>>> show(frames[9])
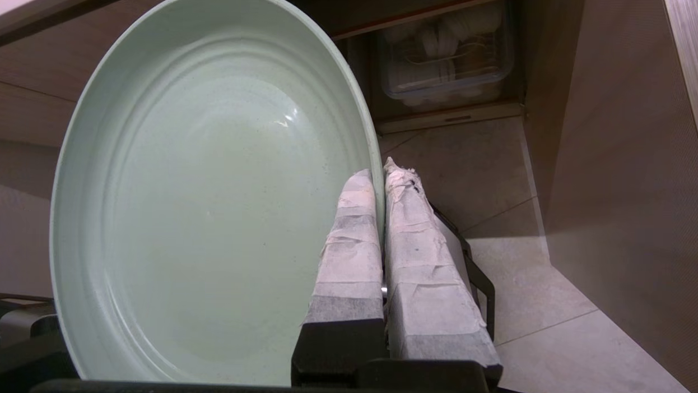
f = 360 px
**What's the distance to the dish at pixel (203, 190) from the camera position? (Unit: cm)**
approx. 19.1 cm

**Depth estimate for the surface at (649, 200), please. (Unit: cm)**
approx. 27.5 cm

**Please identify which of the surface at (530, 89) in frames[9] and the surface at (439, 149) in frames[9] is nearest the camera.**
the surface at (530, 89) in frames[9]

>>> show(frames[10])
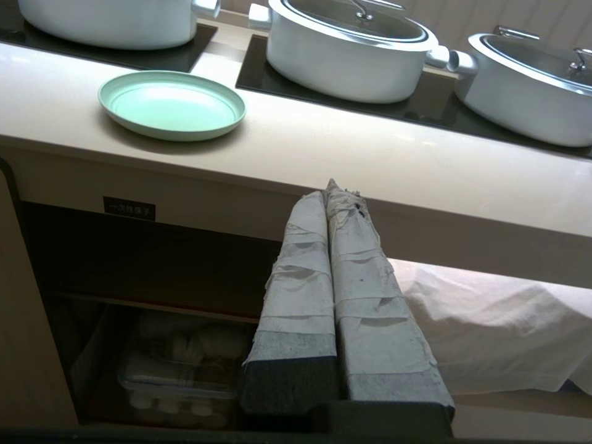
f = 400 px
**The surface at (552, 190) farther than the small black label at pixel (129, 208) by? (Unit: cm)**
approx. 10.4 cm

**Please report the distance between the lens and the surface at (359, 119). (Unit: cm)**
approx. 72.1 cm

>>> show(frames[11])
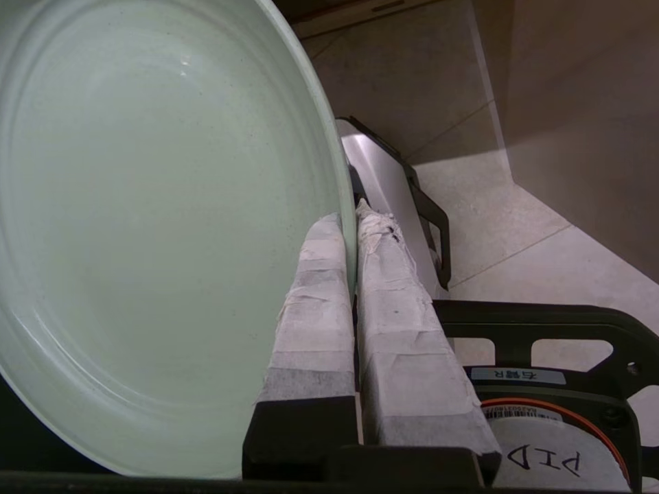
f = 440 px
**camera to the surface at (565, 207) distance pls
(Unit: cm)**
approx. 50.7 cm

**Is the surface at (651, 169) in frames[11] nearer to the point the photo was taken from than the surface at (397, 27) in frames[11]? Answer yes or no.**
yes

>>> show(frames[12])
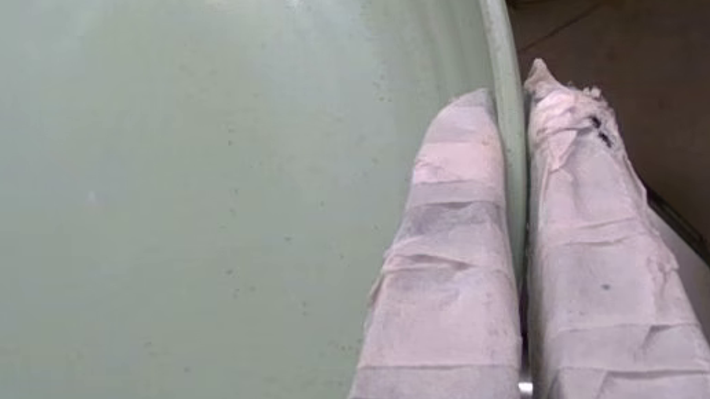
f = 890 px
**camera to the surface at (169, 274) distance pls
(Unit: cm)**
approx. 18.7 cm

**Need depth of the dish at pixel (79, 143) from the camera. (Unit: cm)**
approx. 19.7 cm

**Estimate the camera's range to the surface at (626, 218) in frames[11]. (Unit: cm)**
approx. 32.0 cm

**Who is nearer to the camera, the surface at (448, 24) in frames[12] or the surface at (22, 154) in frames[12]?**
the surface at (448, 24) in frames[12]

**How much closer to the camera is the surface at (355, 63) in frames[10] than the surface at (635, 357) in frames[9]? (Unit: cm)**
21.8 cm

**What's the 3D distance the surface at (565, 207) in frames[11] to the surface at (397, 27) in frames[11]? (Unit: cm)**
approx. 71.6 cm

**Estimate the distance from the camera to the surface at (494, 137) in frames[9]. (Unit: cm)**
approx. 107.2 cm

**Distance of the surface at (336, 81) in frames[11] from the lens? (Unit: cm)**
approx. 110.7 cm

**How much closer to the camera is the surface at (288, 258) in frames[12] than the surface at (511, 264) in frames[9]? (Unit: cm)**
87.1 cm

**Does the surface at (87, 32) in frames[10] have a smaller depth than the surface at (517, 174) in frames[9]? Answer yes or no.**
yes

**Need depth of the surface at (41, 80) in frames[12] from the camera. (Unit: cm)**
approx. 20.1 cm

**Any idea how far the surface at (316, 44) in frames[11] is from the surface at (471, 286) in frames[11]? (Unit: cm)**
approx. 71.8 cm

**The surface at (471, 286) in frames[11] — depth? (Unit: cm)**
approx. 113.2 cm

